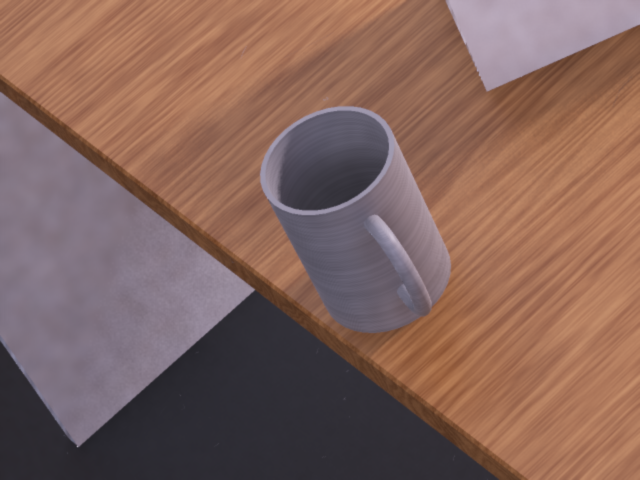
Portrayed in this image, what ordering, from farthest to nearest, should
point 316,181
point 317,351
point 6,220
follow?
point 317,351
point 6,220
point 316,181

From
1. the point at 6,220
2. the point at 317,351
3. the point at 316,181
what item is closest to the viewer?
the point at 316,181

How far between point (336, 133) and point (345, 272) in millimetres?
82

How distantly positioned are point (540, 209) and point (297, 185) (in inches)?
5.63

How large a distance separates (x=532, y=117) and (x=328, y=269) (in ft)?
0.60

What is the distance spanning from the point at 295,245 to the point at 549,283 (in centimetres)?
14.5

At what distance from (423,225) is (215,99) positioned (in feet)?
0.81

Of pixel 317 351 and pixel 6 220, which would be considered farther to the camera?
pixel 317 351

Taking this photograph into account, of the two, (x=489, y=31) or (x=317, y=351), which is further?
(x=317, y=351)

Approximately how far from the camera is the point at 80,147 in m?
1.67

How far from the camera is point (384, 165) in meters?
1.46

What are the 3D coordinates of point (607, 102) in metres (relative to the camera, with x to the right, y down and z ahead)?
(0.170, -0.081, 1.515)

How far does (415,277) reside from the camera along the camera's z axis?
1.38m

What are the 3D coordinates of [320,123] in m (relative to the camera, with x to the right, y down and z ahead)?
(0.000, -0.065, 1.437)

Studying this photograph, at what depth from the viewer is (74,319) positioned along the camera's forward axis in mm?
2635

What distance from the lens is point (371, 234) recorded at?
1.39 meters

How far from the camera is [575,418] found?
4.516 feet

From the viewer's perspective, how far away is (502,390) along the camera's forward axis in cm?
140.5

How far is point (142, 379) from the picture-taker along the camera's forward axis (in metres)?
2.74

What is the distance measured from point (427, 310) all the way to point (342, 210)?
0.08 metres

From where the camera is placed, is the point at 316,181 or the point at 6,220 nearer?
the point at 316,181

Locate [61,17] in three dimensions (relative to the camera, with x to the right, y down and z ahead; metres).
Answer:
(-0.174, -0.150, 1.730)

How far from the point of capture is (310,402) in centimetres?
265.7
